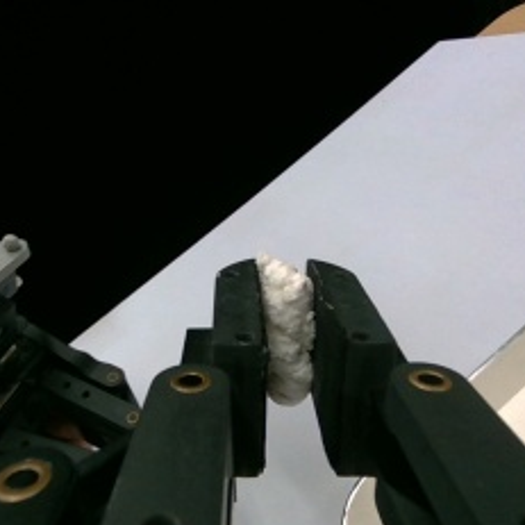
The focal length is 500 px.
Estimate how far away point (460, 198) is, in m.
0.316
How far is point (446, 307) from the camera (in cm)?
25.8
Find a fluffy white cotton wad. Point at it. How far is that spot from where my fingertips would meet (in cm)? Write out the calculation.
Where the fingertips would meet: pixel (279, 301), depth ≈ 11.2 cm
Fluffy white cotton wad: pixel (285, 287), depth ≈ 10.0 cm
Forward = object depth - fingertip depth = 10.0 - 11.2 = -1.2 cm
Right of the fingertips ≈ 0.0 cm
Down from the fingertips ≈ -0.3 cm
Distance = sqrt(forward^2 + right^2 + down^2) = sqrt((-1.2)^2 + 0.0^2 + (-0.3)^2) = 1.2 cm
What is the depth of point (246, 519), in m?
0.234
